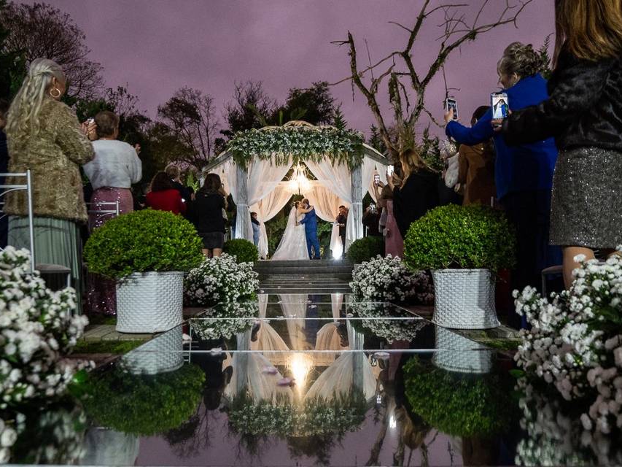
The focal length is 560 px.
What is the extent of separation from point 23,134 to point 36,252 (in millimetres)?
907

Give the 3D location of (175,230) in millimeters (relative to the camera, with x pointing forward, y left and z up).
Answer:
(4705, 1153, 28)

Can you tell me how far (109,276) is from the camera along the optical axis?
14.8 ft

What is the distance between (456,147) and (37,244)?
15.4 ft

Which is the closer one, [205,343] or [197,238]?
[205,343]

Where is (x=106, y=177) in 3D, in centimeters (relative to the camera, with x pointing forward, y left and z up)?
(541, 201, 55)

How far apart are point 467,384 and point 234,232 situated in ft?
39.4

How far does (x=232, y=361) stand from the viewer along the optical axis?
3.21m

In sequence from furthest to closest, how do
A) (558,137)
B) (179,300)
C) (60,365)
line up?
(179,300)
(558,137)
(60,365)

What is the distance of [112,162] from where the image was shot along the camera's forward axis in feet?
17.5

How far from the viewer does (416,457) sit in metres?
1.73

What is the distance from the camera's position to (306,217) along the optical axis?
15.8m

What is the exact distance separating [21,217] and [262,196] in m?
10.00

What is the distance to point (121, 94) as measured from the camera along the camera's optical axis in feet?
86.4

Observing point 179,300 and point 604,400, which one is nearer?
point 604,400

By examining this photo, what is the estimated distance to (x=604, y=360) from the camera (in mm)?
1914

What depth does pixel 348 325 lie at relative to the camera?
481cm

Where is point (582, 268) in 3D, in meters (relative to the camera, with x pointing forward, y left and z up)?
(2.32, -1.12, -0.14)

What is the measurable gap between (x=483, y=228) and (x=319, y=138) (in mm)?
9826

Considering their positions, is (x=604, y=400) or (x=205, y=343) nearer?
(x=604, y=400)

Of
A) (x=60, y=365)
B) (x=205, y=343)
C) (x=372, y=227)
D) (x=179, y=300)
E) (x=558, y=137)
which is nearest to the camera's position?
(x=60, y=365)

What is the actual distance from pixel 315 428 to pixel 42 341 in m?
1.05

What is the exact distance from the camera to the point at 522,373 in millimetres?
2629
